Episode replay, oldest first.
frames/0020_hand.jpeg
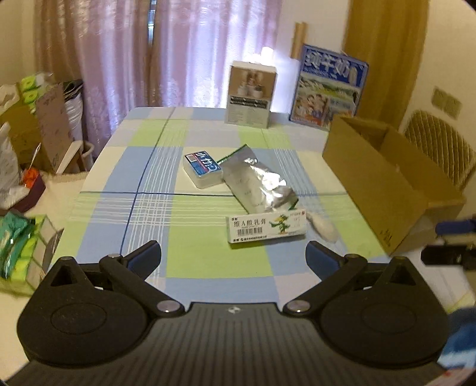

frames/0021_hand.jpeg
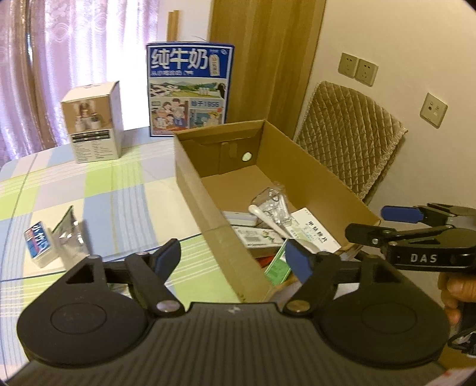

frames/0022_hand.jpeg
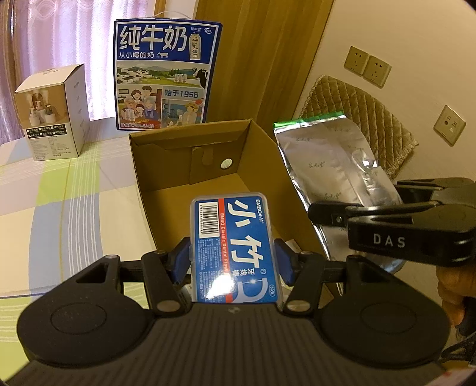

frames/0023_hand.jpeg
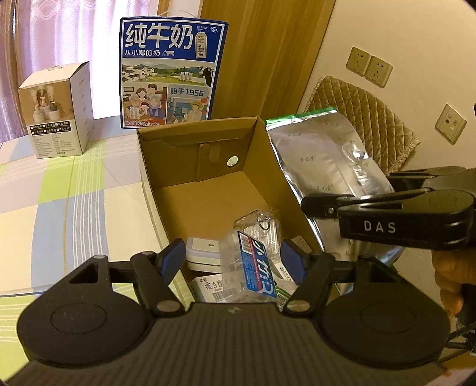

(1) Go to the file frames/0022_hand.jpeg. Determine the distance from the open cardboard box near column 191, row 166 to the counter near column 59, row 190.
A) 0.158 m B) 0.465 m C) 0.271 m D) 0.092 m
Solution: C) 0.271 m
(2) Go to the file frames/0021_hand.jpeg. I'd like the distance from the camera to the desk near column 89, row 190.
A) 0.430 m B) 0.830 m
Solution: A) 0.430 m
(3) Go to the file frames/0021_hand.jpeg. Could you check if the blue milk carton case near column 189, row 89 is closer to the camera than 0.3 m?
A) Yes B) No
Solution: B) No
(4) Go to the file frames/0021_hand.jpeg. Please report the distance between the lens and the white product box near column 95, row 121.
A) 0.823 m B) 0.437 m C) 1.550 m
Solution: B) 0.437 m
